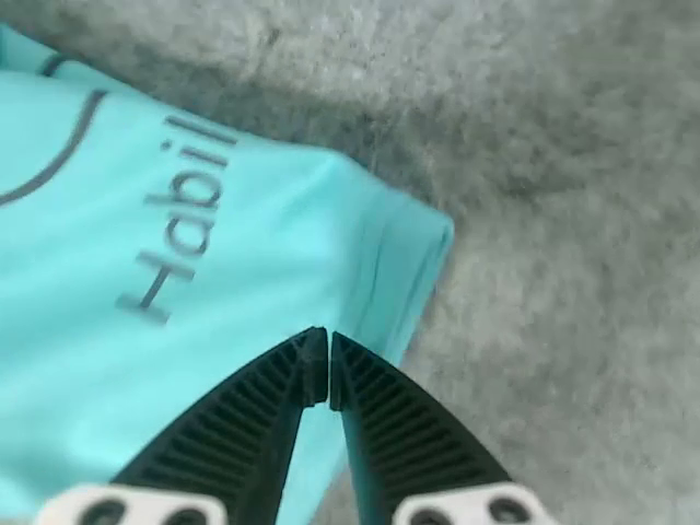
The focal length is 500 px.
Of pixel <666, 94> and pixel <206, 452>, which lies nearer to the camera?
Pixel <206, 452>.

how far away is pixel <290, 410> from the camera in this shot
10.9 centimeters.

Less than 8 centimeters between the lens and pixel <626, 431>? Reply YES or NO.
NO.

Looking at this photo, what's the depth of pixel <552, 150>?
15.6 centimeters.

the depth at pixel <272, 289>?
15.8 centimeters.

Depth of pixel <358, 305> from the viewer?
16.1 centimeters.

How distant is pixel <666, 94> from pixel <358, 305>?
11.4 centimeters.

